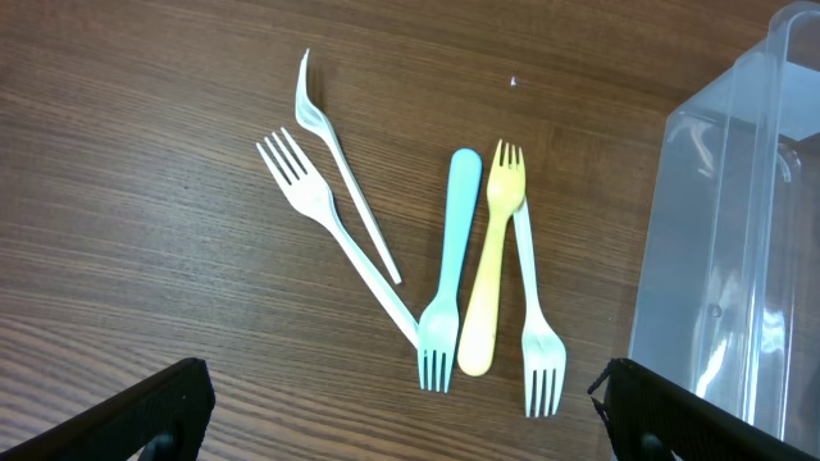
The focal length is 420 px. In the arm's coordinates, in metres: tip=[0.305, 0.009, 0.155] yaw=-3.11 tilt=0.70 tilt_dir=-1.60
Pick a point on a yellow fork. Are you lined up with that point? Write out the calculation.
Yellow fork: at (508, 178)
Where the gripper would land if lowered vertically: (392, 350)
Gap right in the image ~ 0.076 m
Gap up in the image ~ 0.114 m
Image right, in the arm's axes = (cos(yaw), sin(yaw)) = (cos(-3.11), sin(-3.11)) = (-1.000, -0.032)
Image up, in the arm's axes = (-sin(yaw), cos(yaw)) = (0.032, -1.000)
Move = gap right * image right + gap up * image up = 0.076 * (-1.000, -0.032) + 0.114 * (0.032, -1.000) = (-0.072, -0.116) m
Target = tip + move = (0.305, 0.009) + (-0.072, -0.116) = (0.233, -0.107) m
Length of the move = sqrt((-0.072)**2 + (-0.116)**2) = 0.137 m
Lined up (within 0.02 m)? 0.137 >= 0.02, so no
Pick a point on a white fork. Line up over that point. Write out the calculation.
White fork: at (545, 351)
Where the gripper would land if lowered vertically: (392, 350)
Gap right in the image ~ 0.096 m
Gap up in the image ~ 0.001 m
Image right, in the arm's axes = (cos(yaw), sin(yaw)) = (cos(-3.11), sin(-3.11)) = (-1.000, -0.032)
Image up, in the arm's axes = (-sin(yaw), cos(yaw)) = (0.032, -1.000)
Move = gap right * image right + gap up * image up = 0.096 * (-1.000, -0.032) + 0.001 * (0.032, -1.000) = (-0.096, -0.004) m
Target = tip + move = (0.305, 0.009) + (-0.096, -0.004) = (0.209, 0.005) m
Length of the move = sqrt((-0.096)**2 + (-0.004)**2) = 0.096 m
Lined up to begin with (within 0.02 m)? 0.096 >= 0.02, so no
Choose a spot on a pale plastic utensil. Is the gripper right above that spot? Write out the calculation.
Pale plastic utensil: at (440, 318)
Where the gripper would land if lowered vertically: (392, 350)
Gap right in the image ~ 0.030 m
Gap up in the image ~ 0.020 m
Image right, in the arm's axes = (cos(yaw), sin(yaw)) = (cos(-3.11), sin(-3.11)) = (-1.000, -0.032)
Image up, in the arm's axes = (-sin(yaw), cos(yaw)) = (0.032, -1.000)
Move = gap right * image right + gap up * image up = 0.030 * (-1.000, -0.032) + 0.020 * (0.032, -1.000) = (-0.029, -0.021) m
Target = tip + move = (0.305, 0.009) + (-0.029, -0.021) = (0.276, -0.012) m
Length of the move = sqrt((-0.029)**2 + (-0.021)**2) = 0.036 m
Lined up (within 0.02 m)? 0.036 >= 0.02, so no
